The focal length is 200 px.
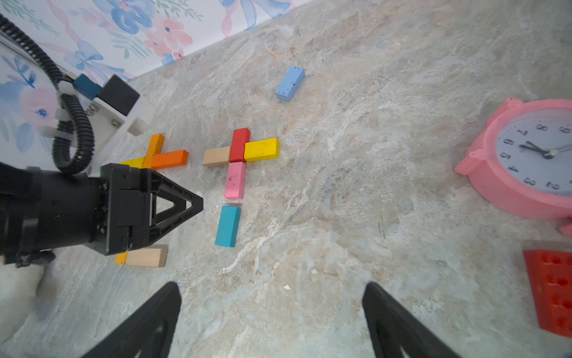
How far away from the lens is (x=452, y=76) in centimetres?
28.4

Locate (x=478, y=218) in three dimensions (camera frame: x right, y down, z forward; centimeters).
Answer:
(23.0, 4.1, 22.4)

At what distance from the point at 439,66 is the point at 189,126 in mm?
470

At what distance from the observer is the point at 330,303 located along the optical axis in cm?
24.8

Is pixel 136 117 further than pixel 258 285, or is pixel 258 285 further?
pixel 258 285

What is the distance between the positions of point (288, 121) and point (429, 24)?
0.878 ft

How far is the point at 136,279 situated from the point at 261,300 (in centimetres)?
25.5

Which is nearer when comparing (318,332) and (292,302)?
(318,332)

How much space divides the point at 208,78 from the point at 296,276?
1.494 feet

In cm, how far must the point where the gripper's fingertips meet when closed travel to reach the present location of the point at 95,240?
16.3

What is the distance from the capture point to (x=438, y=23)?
319 mm

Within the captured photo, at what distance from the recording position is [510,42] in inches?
10.64

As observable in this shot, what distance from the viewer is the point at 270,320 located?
26.7cm

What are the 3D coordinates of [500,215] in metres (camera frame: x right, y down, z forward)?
(0.248, 0.037, 0.218)

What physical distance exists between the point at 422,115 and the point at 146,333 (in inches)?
14.06

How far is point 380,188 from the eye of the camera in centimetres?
27.1

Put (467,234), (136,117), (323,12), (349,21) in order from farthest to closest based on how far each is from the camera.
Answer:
(323,12) → (349,21) → (467,234) → (136,117)

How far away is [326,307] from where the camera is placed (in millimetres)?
249

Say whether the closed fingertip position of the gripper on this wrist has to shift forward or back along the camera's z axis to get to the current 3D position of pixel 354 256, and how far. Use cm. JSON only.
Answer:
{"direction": "forward", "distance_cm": 16.1}

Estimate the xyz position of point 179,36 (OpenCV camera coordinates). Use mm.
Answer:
(-260, -368, 554)

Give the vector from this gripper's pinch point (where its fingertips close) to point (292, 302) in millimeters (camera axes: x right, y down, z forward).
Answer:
(25, 102, 169)

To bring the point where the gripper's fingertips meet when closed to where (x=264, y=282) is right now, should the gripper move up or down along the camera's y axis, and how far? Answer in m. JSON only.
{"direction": "down", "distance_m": 0.087}

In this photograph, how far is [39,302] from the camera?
45.5 centimetres

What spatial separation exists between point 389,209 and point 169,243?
36.7cm

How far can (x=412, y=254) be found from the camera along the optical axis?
0.23 metres

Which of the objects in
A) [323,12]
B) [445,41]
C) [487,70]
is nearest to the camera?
[487,70]

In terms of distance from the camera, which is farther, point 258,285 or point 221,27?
point 221,27
